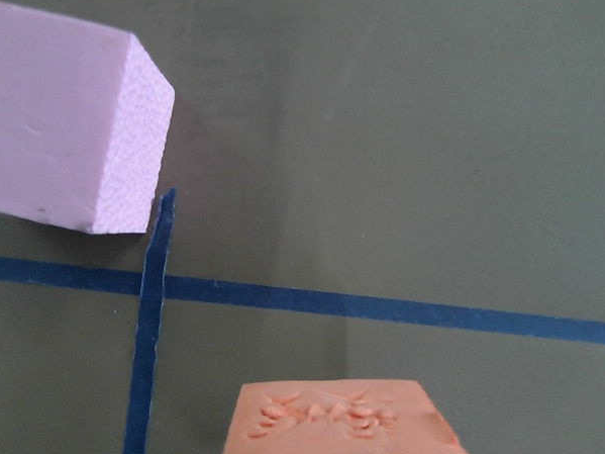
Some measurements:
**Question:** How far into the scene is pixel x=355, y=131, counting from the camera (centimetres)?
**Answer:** Approximately 20.7 cm.

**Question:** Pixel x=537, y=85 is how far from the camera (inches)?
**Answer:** The depth is 8.4 in.

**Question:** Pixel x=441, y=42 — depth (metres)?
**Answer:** 0.209 m, roughly.

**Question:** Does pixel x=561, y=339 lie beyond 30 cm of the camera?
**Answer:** nope

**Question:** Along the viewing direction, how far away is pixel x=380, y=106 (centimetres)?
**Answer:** I'd estimate 20.8 cm.

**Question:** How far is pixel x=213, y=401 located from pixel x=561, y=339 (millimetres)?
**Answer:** The distance is about 160 mm.

